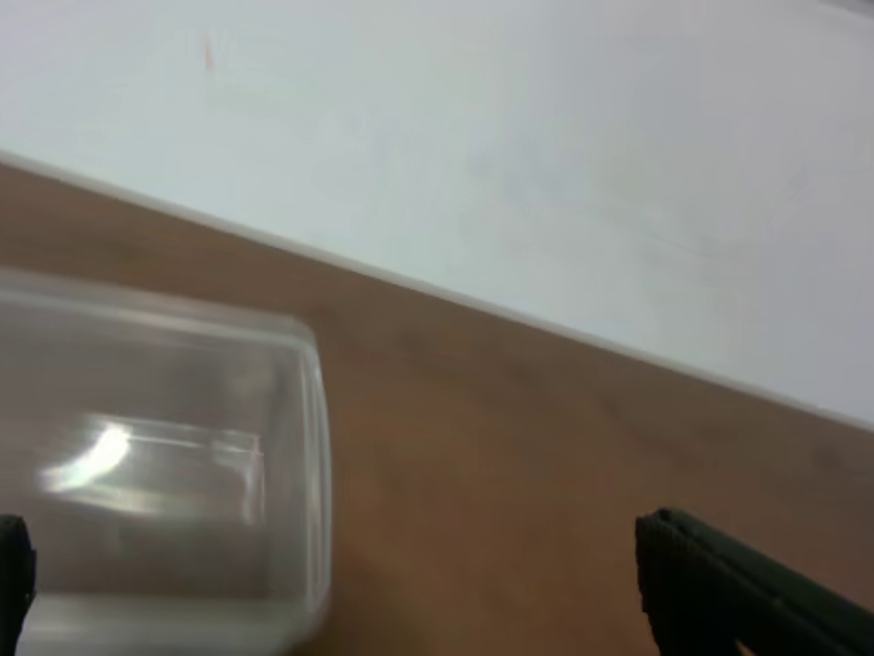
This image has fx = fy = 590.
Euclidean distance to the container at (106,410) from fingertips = 36.4 cm
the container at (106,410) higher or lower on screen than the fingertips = higher
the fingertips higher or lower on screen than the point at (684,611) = higher
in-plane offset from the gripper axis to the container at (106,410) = left: 17.5 cm and down: 16.2 cm
